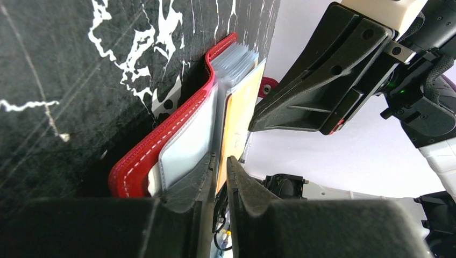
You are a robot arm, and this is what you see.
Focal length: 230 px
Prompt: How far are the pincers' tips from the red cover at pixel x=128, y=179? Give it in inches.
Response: approx. 3.3 inches

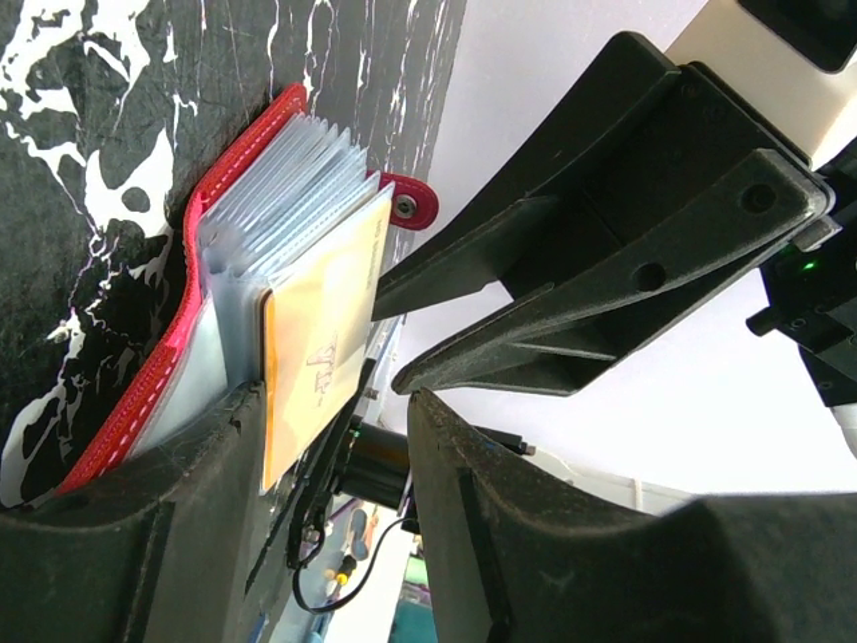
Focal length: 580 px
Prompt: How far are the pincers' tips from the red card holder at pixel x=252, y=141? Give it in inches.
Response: approx. 2.7 inches

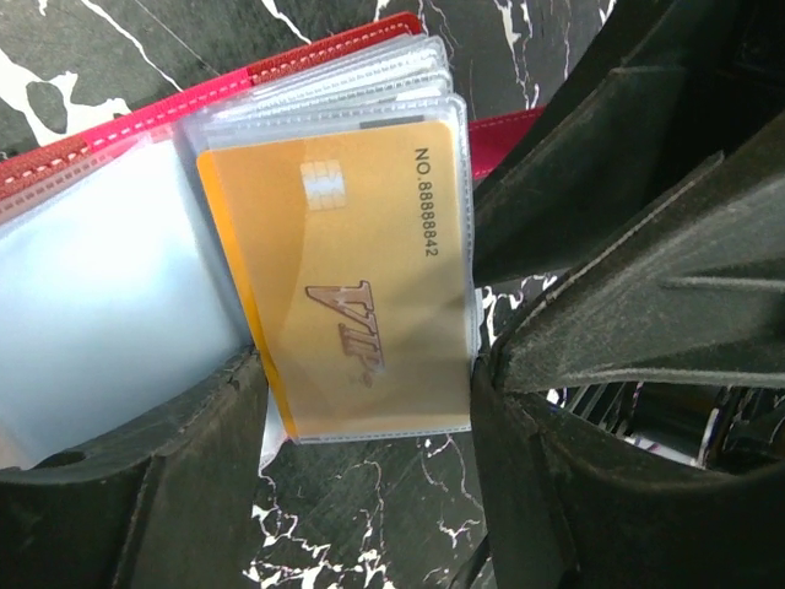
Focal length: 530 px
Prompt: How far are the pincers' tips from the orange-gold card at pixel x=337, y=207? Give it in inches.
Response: approx. 2.2 inches

